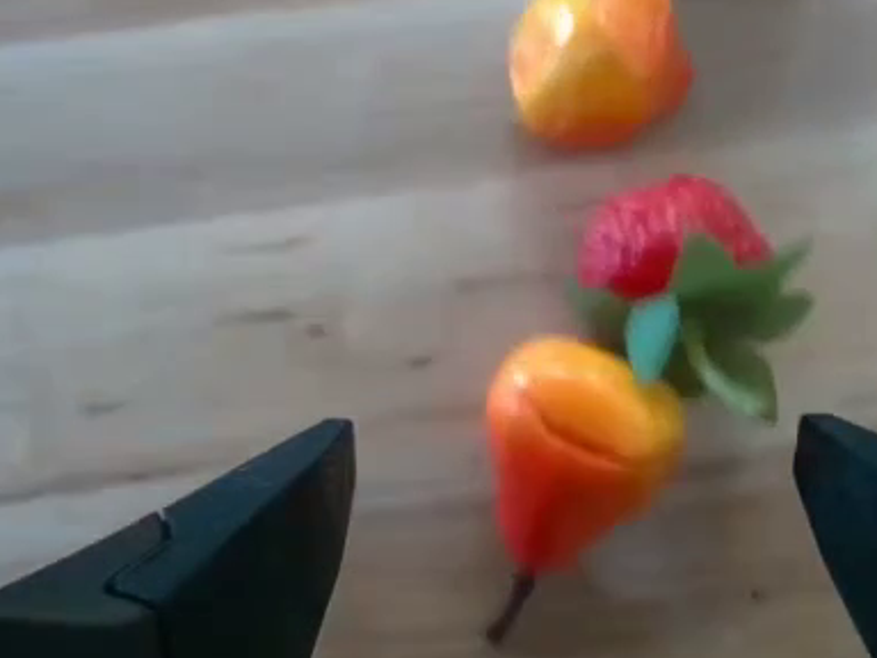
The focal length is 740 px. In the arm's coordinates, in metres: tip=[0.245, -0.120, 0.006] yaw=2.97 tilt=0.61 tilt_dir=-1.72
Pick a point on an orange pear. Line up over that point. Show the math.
Orange pear: at (574, 453)
Going straight down, the gripper lands at: (590, 440)
Error right in the image ≈ -0.003 m
Error up in the image ≈ -0.002 m
Image right, in the arm's axes = (cos(yaw), sin(yaw)) = (cos(2.97), sin(2.97)) = (-0.985, 0.171)
Image up, in the arm's axes = (-sin(yaw), cos(yaw)) = (-0.171, -0.985)
Move = error right × image right + error up × image up = -0.003 × (-0.985, 0.171) + (-0.002) × (-0.171, -0.985) = (0.003, 0.001) m
New position = tip + move = (0.245, -0.120) + (0.003, 0.001) = (0.248, -0.119) m
Length of the move = √(0.003² + 0.001²) = 0.003 m
Lined up to begin with (within 0.02 m)? 0.003 < 0.02, so yes
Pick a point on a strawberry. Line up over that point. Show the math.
Strawberry: at (677, 273)
Going straight down, the gripper lands at: (590, 440)
Error right in the image ≈ 0.012 m
Error up in the image ≈ 0.023 m
Image right, in the arm's axes = (cos(yaw), sin(yaw)) = (cos(2.97), sin(2.97)) = (-0.985, 0.171)
Image up, in the arm's axes = (-sin(yaw), cos(yaw)) = (-0.171, -0.985)
Move = error right × image right + error up × image up = 0.012 × (-0.985, 0.171) + 0.023 × (-0.171, -0.985) = (-0.016, -0.021) m
New position = tip + move = (0.245, -0.120) + (-0.016, -0.021) = (0.229, -0.141) m
Length of the move = √((-0.016)² + (-0.021)²) = 0.026 m
Lined up to begin with (within 0.02 m)? 0.026 ≥ 0.02, so no
